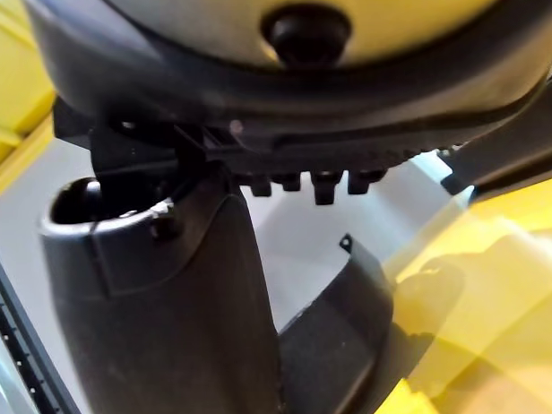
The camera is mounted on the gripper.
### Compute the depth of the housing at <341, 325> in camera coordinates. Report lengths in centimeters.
11.2 centimeters or so.

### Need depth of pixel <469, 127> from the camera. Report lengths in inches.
Pixel <469, 127> sits about 2.5 inches away.

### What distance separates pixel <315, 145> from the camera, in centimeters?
Its depth is about 6.4 centimeters.

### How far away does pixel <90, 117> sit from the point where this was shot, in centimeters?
6.5 centimeters or so.

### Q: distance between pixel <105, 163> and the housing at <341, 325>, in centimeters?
Around 10.2 centimeters.

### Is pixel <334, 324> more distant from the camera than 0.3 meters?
nope

